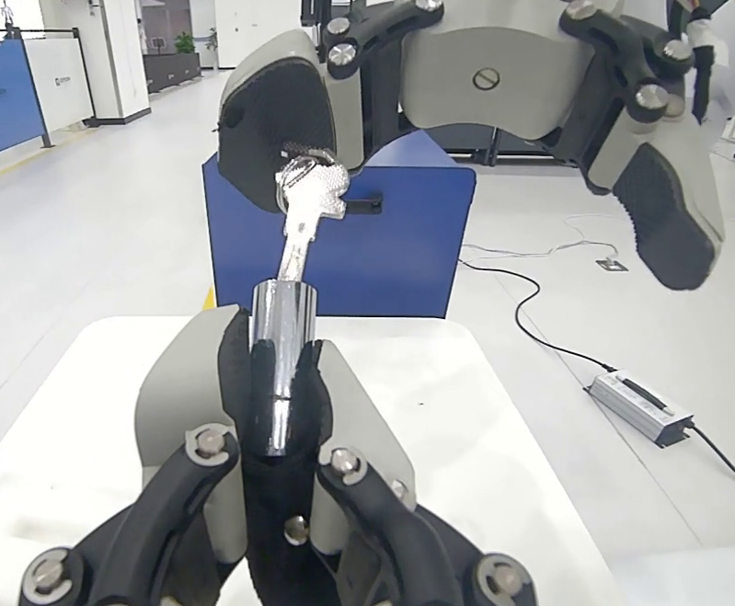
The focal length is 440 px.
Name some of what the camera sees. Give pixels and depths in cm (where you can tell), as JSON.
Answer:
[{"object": "cable lock", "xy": [287, 317]}, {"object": "silver key", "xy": [313, 196], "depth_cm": 15.4}]

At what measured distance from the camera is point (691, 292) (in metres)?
2.40

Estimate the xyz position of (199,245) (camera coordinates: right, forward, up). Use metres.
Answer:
(-0.937, 2.393, 0.328)

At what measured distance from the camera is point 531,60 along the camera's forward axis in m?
0.15

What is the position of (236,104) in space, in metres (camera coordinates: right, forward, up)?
(-0.041, 0.141, 0.064)

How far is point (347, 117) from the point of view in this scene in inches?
6.45

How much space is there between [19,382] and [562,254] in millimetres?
2698

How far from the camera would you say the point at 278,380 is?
0.370 ft

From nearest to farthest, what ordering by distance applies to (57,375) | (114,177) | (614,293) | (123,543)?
(123,543), (57,375), (614,293), (114,177)

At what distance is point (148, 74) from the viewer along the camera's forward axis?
6.07 metres

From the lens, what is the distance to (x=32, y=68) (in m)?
4.03

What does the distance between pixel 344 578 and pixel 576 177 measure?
15.305 feet

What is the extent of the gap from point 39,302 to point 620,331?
251.7 cm

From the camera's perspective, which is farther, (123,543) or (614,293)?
(614,293)

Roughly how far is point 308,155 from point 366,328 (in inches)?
20.97

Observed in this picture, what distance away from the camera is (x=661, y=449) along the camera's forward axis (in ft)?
4.63

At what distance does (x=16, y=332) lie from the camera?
153.2cm

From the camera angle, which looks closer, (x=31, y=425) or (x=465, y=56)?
(x=465, y=56)
